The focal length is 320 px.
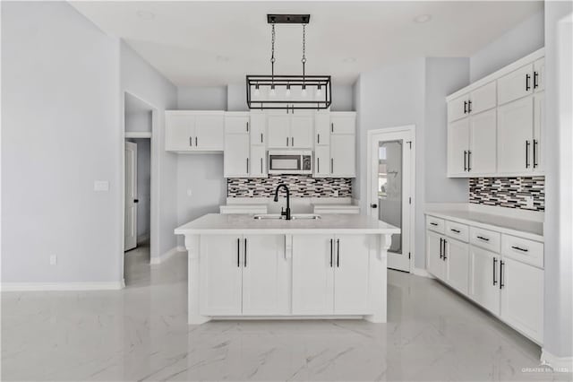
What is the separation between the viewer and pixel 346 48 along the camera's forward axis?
13.5ft

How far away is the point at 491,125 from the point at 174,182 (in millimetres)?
4788

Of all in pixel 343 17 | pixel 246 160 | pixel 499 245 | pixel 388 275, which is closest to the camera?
pixel 499 245

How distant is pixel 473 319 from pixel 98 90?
15.4 feet

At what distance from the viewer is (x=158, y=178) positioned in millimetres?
5047

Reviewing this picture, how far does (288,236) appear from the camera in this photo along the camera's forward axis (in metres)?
2.77

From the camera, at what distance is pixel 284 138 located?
17.6 feet

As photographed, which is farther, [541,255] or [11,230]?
[11,230]

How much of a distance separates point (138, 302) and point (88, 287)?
90 centimetres

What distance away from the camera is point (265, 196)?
18.9 ft

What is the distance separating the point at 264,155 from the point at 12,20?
141 inches

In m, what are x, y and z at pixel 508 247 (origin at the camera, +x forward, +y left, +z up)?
(2.66, -1.84, -0.46)

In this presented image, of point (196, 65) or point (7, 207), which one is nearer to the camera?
point (7, 207)

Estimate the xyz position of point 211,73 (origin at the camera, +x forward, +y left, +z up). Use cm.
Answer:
(505, 118, 186)

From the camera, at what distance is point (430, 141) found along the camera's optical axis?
434 centimetres

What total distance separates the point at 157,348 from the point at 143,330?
15.2 inches

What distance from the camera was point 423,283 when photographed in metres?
4.00

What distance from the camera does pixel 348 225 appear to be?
283 centimetres

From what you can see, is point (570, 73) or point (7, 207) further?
point (7, 207)

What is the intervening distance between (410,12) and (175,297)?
384cm

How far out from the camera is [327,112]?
533 cm

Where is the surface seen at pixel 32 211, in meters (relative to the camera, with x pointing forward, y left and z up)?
(3.81, 3.03, -0.24)

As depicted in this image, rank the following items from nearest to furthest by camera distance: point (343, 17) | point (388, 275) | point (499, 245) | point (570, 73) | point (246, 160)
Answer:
point (570, 73), point (499, 245), point (343, 17), point (388, 275), point (246, 160)
